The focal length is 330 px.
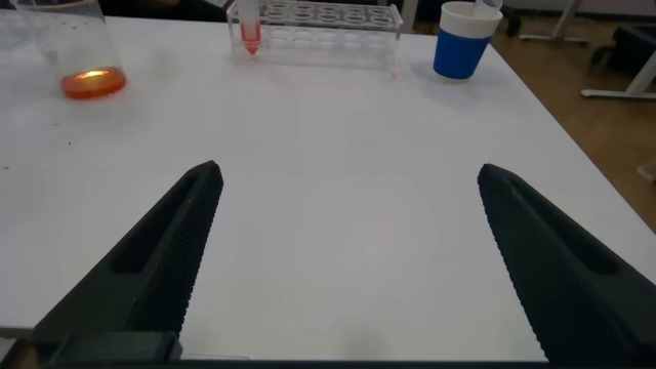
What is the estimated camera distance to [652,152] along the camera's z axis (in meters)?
1.619

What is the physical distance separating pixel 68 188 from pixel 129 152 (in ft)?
0.210

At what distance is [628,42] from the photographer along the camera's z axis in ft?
7.025

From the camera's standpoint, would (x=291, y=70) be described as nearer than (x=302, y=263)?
No

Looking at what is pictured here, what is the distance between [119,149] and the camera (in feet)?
1.127

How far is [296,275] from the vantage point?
253 millimetres

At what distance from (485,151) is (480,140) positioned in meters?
0.018

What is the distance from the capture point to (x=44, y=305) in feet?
0.735

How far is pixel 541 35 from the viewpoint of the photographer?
271.6 centimetres

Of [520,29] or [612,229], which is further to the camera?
[520,29]

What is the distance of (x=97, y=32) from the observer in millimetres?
375

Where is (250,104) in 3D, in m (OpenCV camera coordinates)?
(-0.094, -0.105, 0.418)

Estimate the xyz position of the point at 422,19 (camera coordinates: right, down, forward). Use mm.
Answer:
(854, -1472, 2896)

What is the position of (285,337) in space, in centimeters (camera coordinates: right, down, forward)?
(-2.6, 9.9, 22.0)

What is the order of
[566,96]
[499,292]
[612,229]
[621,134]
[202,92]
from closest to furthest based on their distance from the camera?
[499,292] → [612,229] → [202,92] → [621,134] → [566,96]

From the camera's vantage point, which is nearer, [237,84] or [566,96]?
[237,84]

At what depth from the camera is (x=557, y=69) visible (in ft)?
7.428

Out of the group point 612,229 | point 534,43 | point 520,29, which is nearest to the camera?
point 612,229

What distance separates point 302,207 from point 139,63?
0.367m

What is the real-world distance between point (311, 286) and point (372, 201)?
103 millimetres

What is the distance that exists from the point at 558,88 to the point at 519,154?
2175 millimetres

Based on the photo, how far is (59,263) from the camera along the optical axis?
0.248 meters

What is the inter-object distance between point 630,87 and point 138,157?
2.597 m
